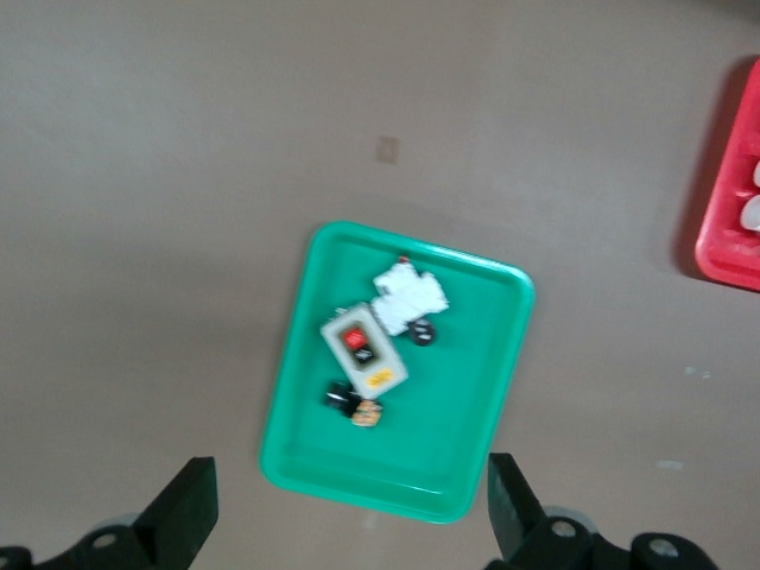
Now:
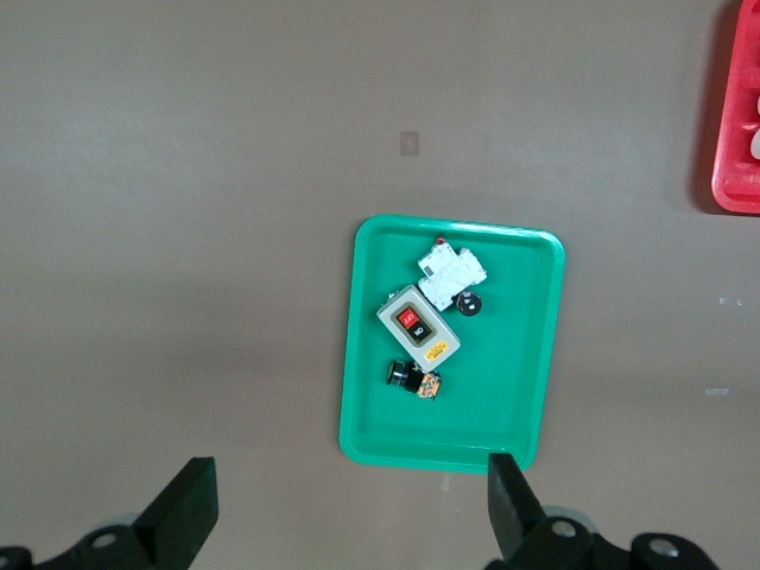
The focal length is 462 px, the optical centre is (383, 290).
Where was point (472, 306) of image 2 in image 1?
[426, 336]
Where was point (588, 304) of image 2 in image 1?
[550, 353]
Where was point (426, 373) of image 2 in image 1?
[367, 400]
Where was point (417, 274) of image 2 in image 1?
[372, 292]
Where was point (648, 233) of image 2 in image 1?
[625, 288]
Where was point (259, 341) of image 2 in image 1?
[190, 336]
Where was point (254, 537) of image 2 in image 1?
hidden
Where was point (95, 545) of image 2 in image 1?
on the gripper
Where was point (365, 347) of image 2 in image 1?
[304, 361]
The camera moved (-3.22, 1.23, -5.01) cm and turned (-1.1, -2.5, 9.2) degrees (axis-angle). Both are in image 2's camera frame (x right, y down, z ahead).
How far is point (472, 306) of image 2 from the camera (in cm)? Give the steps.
Same point in image 1: (426, 336)
Lens distortion: small
Without the rotation = (426, 336) rotated by (1.1, 2.5, -9.2) degrees = (452, 318)
Parallax in x = 452 − 472 = -20 px
Pixels from centre = 452 − 383 = 69 px
Depth = (focal length × move right − pixels from centre × move ahead) ÷ parallax = (462 × (-3.22) − 69 × (-5.01)) ÷ (-20) = (-1487.64 − (-345.69)) ÷ (-20) = -1141.95 ÷ (-20) = 57.1 cm
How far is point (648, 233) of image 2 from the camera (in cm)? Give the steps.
Same point in image 1: (625, 288)
Lens distortion: small
Without the rotation = (625, 288) rotated by (1.1, 2.5, -9.2) degrees = (647, 238)
Parallax in y = 238 − 233 = 5 px, too small to triangulate
Depth by eye ≈ 59.3 cm
